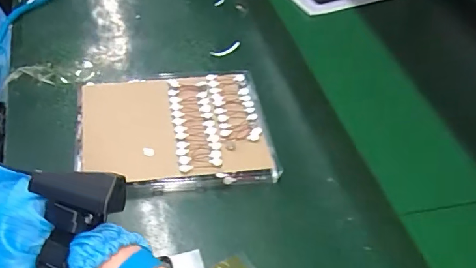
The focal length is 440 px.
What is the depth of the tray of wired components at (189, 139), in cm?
51.2
